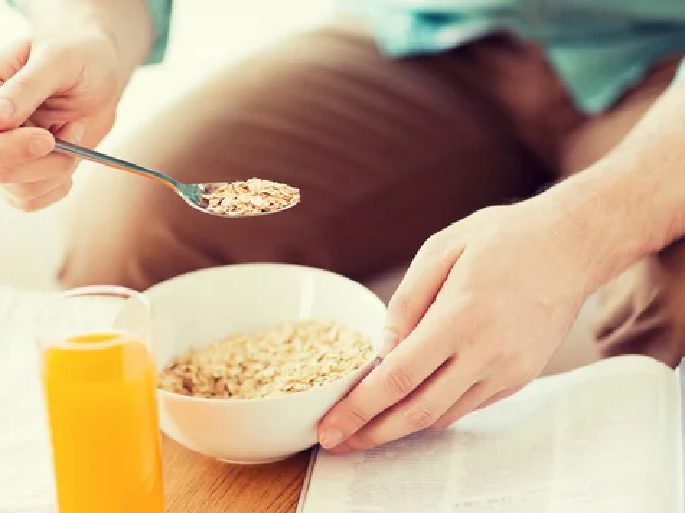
Prompt: Now find how far the spoon handle near <93, 156> is from the orange juice near <104, 444>. Measure in centimetres.
Response: 17.3 cm

Prompt: Straight-line distance, the metal spoon near <140, 170> to point <551, 237> in centimetres?
Response: 22.5 cm

Prompt: Where along the depth axis is the spoon handle near <93, 156>, counting from the camera in centimetres?
Response: 87.9 cm

Prompt: From this vantage point, how far off is the orange juice in centimetres?
Response: 78.0 cm

